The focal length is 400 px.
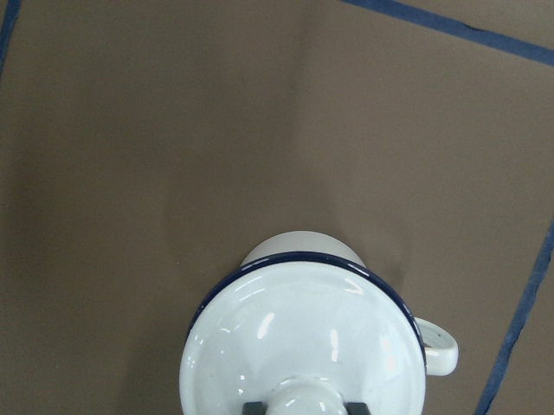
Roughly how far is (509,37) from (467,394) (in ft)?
0.791

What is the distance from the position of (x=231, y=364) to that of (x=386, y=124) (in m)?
0.181

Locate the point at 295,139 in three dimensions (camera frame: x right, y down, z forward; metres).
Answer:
(0.012, -0.047, 0.271)

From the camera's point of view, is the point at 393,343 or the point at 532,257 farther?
the point at 532,257

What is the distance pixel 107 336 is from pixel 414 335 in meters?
0.219

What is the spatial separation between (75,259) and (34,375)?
0.313ft

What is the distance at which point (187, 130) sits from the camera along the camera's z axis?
0.274m

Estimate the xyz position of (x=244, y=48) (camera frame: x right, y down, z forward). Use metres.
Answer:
(-0.022, -0.107, 0.268)

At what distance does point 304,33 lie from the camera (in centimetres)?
26.4

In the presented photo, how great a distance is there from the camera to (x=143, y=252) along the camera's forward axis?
0.284 metres

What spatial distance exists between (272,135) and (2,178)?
0.639 feet

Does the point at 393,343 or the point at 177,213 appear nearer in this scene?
the point at 393,343

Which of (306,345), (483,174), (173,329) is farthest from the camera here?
(173,329)

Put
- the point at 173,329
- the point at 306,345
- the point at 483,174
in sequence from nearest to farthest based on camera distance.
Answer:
the point at 306,345, the point at 483,174, the point at 173,329

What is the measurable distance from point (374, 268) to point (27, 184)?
0.250m

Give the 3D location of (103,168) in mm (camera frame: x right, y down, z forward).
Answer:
(-121, -29, 280)

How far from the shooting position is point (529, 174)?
0.866 ft

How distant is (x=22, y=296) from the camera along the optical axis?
29.2cm

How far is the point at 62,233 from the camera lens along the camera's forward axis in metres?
0.286

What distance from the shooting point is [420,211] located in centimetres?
27.0

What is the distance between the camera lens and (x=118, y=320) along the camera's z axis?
0.289m

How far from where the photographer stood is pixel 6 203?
28.6 cm

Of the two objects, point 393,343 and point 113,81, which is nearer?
point 393,343
